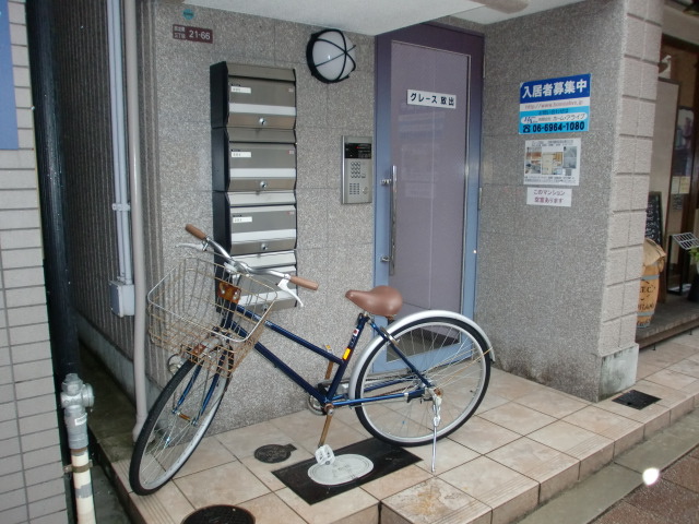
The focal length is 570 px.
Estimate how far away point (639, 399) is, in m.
3.184
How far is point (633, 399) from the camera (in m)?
3.184
